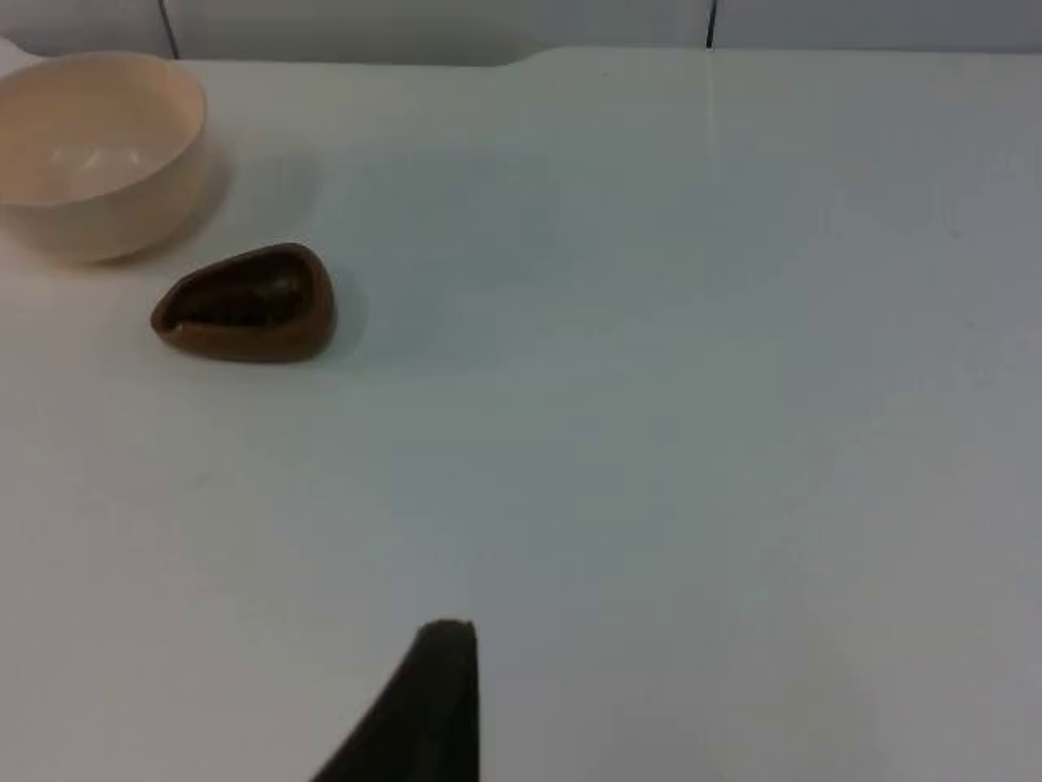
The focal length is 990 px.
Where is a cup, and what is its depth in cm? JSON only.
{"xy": [246, 303], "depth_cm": 53.4}
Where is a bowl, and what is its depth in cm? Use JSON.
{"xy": [90, 147], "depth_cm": 62.6}
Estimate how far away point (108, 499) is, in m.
0.48
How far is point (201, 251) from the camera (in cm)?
59.2
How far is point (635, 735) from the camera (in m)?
0.40
